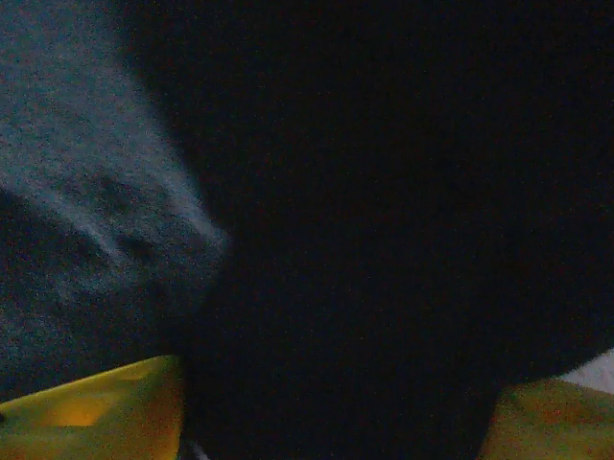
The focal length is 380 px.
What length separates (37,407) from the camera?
0.066m

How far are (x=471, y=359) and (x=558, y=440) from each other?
0.027m

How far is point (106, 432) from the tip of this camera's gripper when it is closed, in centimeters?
4.7

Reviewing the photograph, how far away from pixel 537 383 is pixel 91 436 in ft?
0.261

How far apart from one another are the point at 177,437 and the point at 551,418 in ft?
0.262

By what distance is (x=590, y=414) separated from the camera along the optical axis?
0.064m

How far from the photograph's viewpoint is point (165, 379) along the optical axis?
81mm

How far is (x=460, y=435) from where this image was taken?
83 millimetres

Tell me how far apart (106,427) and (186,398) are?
36mm

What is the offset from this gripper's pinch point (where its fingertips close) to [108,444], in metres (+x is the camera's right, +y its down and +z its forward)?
(-0.034, 0.000, -0.033)

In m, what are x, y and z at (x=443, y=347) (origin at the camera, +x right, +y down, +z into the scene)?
(0.031, 0.026, 0.087)

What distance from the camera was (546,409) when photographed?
0.230 ft

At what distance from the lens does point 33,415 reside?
0.064 meters

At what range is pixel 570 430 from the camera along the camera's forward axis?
58mm

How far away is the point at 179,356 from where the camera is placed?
91 millimetres

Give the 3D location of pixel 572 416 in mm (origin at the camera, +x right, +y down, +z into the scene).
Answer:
(49, 34, 68)

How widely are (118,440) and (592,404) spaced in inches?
3.24

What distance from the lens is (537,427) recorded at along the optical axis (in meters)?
0.058

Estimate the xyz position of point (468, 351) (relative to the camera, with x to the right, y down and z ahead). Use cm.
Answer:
(3.6, 2.6, 8.3)
